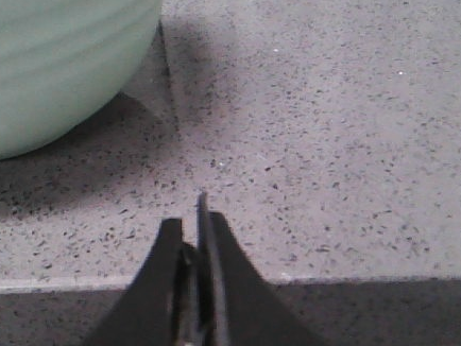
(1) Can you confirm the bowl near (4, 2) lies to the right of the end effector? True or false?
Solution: False.
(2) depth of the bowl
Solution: 15.7 centimeters.
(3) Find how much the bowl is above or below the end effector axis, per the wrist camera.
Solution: 4.7 centimeters up.
